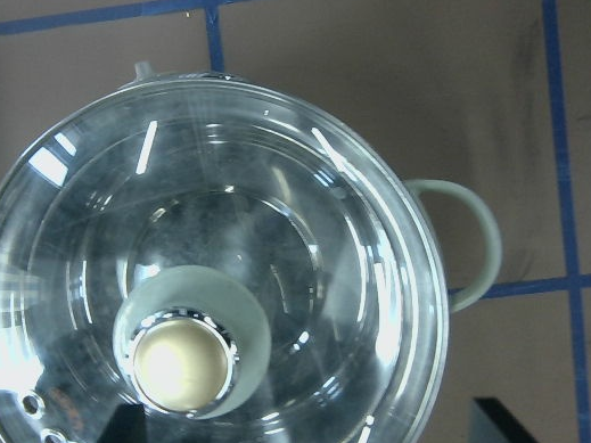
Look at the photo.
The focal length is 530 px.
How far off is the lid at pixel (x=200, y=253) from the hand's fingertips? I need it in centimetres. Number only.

20.4

